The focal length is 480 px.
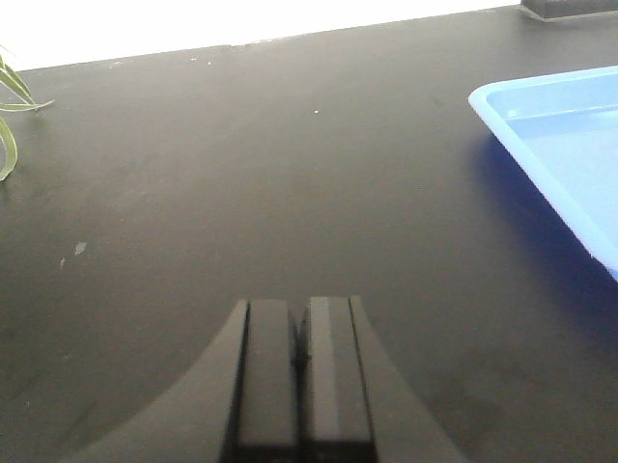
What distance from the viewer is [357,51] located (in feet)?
2.125

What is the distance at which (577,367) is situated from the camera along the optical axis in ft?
0.771

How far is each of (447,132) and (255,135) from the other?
0.187 meters

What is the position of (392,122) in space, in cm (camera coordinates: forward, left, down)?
(46.8, -9.0, -8.7)

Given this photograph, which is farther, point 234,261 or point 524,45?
point 524,45

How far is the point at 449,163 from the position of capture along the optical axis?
1.292ft

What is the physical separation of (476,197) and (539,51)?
31.6cm

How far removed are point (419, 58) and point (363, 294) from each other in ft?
1.336

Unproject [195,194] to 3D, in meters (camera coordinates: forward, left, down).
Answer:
(0.408, 0.090, -0.014)

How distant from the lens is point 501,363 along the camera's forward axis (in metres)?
0.242

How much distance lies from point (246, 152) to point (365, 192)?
13.7cm

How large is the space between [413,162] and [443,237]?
0.101 metres

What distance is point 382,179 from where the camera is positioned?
15.31 inches

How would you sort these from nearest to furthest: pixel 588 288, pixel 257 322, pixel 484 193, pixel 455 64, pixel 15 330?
pixel 257 322 < pixel 588 288 < pixel 15 330 < pixel 484 193 < pixel 455 64

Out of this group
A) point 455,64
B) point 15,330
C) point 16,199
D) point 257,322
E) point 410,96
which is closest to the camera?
point 257,322

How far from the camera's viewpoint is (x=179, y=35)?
74.6 centimetres

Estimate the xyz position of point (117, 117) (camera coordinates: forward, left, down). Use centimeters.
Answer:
(56.7, 21.8, -11.1)

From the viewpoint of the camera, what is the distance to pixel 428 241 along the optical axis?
32.1cm

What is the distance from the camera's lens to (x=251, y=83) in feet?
1.975

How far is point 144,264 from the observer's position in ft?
1.115

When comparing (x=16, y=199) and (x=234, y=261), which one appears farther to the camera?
(x=16, y=199)

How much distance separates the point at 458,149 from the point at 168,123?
0.312 meters

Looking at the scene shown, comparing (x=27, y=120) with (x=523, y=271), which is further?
(x=27, y=120)
